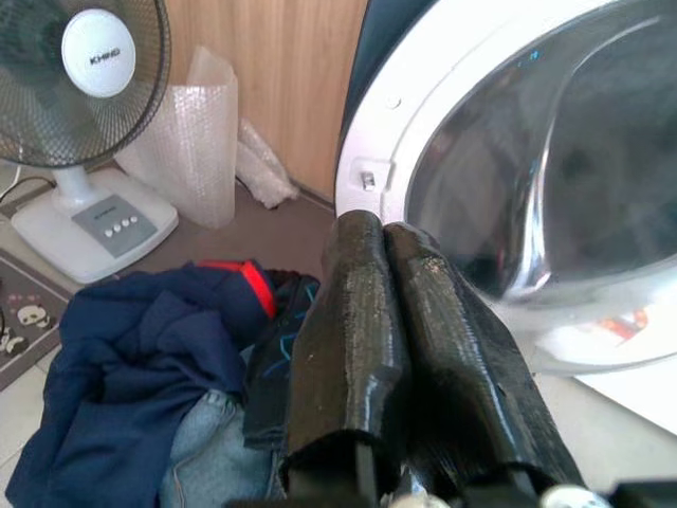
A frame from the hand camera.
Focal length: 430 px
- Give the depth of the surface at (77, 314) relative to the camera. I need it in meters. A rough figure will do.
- 0.39 meters
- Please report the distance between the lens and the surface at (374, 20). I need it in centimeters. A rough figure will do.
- 29 centimeters
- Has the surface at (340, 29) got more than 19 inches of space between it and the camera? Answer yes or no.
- yes
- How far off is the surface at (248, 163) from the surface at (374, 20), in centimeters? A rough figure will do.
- 68 centimeters
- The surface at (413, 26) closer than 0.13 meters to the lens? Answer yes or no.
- no
